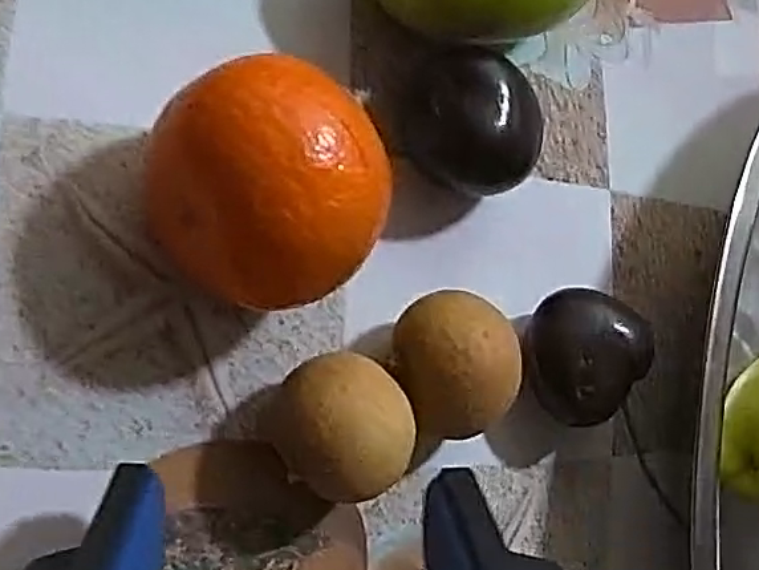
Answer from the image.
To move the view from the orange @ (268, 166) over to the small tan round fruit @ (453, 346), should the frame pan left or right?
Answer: Right
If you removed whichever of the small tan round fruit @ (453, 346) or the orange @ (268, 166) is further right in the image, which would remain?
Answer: The orange
